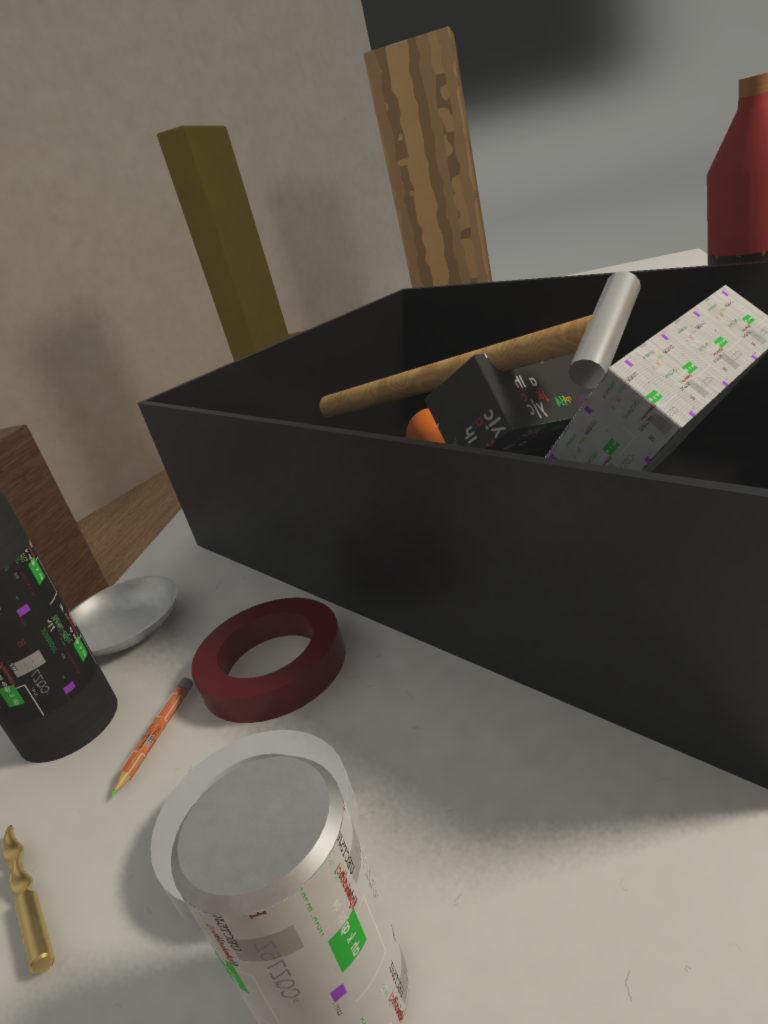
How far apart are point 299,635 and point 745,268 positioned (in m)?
0.504

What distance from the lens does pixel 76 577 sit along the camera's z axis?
237.7 cm

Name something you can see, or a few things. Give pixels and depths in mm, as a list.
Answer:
- pencil (152,734): 477 mm

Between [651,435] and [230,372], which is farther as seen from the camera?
[230,372]

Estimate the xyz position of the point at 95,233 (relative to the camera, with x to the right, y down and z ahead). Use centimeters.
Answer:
(-144.9, -139.9, 337.4)

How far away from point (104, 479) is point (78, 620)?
3139 millimetres

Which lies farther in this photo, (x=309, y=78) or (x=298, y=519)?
(x=309, y=78)

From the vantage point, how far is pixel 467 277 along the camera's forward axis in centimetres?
281.8

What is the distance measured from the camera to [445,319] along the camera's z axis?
86.3 cm

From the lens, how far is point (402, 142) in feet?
8.576

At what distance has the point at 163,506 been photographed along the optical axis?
3331 mm

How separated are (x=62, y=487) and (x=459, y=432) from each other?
3220 millimetres

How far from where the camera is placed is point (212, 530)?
69.8 cm

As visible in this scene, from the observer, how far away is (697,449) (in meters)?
0.667

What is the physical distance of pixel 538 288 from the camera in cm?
74.8

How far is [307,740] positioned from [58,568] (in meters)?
2.167

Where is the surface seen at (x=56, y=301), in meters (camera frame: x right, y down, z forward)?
(-1.582, -1.017, 3.245)

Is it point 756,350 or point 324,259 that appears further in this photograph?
point 324,259
